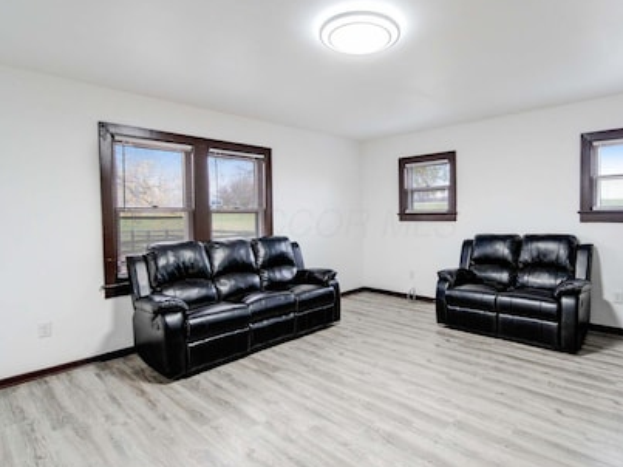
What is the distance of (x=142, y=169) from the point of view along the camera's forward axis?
4139 mm

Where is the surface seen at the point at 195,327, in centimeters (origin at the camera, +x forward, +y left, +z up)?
(325, 93, -78)

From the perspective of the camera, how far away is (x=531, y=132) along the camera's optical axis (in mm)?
4181

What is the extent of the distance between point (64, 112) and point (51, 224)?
1.03 m

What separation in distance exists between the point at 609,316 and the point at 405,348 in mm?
2395

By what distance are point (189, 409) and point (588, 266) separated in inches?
158

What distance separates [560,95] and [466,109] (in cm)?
102

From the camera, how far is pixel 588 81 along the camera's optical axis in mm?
3126

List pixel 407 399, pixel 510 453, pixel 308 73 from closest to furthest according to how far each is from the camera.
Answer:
pixel 510 453 → pixel 407 399 → pixel 308 73

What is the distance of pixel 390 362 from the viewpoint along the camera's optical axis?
326 cm

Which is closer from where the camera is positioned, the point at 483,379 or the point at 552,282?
the point at 483,379

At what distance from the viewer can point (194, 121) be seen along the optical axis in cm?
439

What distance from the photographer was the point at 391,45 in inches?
103

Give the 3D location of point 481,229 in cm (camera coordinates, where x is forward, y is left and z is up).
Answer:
(475, -242, 6)

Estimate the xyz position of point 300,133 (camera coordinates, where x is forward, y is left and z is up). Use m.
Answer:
(5.47, 0.10, 1.52)

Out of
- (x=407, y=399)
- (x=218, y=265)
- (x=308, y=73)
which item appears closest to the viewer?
(x=407, y=399)

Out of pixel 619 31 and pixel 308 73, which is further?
pixel 308 73

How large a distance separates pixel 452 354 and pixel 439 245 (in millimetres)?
2246

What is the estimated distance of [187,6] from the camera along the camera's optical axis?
228 centimetres

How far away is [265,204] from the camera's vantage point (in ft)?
16.8

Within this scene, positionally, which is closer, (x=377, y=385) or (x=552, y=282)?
(x=377, y=385)

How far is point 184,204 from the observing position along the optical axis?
4439 millimetres

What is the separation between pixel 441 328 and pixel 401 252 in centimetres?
186
